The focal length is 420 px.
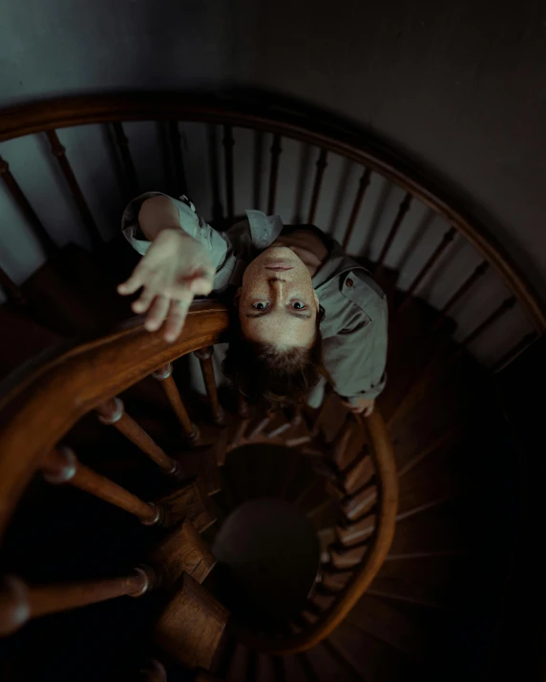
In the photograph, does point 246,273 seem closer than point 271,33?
Yes

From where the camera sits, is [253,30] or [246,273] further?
[253,30]

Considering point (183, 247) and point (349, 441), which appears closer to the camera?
point (183, 247)

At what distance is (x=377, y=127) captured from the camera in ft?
5.20

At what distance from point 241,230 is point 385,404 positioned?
3.30 ft

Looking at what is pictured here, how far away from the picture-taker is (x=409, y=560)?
1896 mm

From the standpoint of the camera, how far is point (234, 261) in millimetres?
1175

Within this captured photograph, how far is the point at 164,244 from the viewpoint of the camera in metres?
0.74

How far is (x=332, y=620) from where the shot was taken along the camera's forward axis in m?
1.62

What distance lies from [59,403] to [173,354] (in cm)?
26

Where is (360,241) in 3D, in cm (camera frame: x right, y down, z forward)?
(42, -48, 204)

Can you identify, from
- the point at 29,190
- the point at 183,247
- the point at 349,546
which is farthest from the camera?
the point at 349,546

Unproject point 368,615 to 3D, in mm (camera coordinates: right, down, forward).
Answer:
(441, 1264, 1936)

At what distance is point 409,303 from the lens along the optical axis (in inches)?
82.7

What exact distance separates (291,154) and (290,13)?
0.50m

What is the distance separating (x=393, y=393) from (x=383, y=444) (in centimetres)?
41

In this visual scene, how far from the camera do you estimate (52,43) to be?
3.97ft

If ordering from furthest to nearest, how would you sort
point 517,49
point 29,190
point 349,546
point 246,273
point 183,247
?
point 349,546 > point 29,190 > point 517,49 > point 246,273 > point 183,247

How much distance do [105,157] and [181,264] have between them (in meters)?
1.12

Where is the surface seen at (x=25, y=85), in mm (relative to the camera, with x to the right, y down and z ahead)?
(-726, -750, 1234)

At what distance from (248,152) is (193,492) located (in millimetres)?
1391

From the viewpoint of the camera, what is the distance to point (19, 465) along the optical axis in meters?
0.52

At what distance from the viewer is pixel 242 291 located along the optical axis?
3.33 ft
